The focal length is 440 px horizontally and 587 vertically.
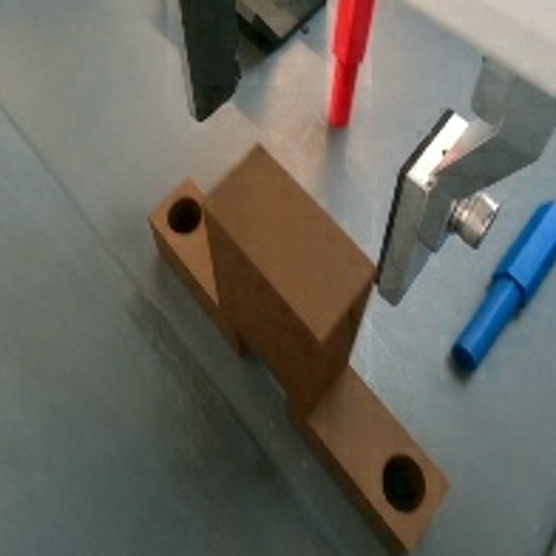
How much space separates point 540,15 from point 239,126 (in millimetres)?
260

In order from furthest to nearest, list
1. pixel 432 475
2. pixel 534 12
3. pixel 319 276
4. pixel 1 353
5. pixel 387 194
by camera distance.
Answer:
1. pixel 387 194
2. pixel 432 475
3. pixel 1 353
4. pixel 319 276
5. pixel 534 12

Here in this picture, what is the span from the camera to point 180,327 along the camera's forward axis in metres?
0.253

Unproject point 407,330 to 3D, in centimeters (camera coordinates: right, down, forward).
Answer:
(7.4, 2.2, 25.5)

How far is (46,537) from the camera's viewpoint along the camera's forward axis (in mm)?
136

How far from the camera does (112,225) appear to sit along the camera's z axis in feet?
0.908

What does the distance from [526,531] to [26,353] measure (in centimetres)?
23.8

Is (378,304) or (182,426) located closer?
(182,426)

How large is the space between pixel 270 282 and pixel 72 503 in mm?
88

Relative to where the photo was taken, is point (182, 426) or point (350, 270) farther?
point (182, 426)

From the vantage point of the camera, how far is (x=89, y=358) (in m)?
0.198

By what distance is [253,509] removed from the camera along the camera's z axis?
19.6cm

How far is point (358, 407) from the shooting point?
0.207 metres

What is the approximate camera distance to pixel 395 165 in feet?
0.975

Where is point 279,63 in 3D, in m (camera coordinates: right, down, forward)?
(0.001, -0.121, 0.330)

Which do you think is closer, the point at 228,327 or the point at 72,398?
the point at 72,398

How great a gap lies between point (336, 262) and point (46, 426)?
0.379 feet

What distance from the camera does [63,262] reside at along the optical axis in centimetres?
23.0

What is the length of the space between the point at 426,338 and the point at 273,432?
0.314 ft

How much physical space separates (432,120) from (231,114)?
0.143 m

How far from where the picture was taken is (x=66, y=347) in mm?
194

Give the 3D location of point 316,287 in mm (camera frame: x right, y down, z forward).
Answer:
(13, 2, 149)

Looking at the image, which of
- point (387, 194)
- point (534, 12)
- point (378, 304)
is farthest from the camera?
point (387, 194)
